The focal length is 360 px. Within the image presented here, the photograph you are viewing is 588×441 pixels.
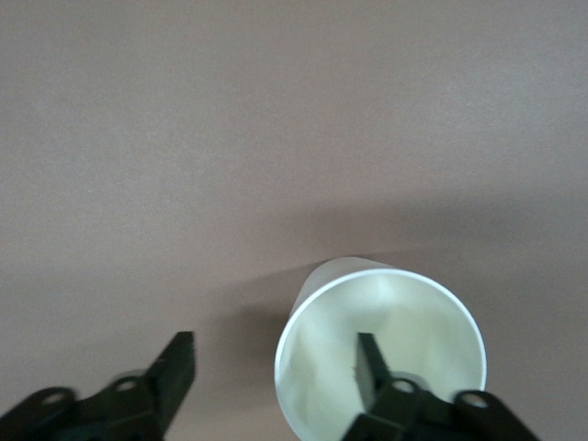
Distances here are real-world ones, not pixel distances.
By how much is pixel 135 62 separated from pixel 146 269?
118mm

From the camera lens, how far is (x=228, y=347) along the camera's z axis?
0.698 feet

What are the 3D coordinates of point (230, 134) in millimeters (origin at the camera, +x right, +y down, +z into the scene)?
(-38, -51, 203)

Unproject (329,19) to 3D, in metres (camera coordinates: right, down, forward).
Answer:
(0.018, -0.115, 0.198)

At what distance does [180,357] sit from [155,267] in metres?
0.083

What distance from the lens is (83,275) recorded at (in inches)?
8.20

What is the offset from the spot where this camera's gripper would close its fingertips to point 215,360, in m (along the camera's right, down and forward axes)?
(-0.039, 0.020, 0.049)

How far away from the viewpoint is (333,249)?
0.685 feet

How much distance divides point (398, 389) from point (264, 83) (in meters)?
0.167

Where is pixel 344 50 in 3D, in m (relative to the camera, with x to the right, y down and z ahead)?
(0.027, -0.098, 0.200)

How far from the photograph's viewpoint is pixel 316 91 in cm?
20.1

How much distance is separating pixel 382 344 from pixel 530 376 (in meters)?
0.097

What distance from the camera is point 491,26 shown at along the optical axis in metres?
0.200

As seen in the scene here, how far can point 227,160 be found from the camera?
204 millimetres

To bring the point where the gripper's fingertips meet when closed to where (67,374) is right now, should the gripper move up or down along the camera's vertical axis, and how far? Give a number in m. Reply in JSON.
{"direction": "down", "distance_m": 0.028}

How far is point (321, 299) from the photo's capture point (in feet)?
0.688

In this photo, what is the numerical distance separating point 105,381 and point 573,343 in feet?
0.938

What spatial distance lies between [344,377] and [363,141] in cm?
13.5

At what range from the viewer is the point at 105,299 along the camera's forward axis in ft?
0.687

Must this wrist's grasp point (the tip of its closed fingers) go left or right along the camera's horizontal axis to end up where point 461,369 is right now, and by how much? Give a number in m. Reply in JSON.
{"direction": "right", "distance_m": 0.084}

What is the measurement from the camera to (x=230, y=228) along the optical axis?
0.207m

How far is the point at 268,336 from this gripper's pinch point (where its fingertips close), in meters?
0.049
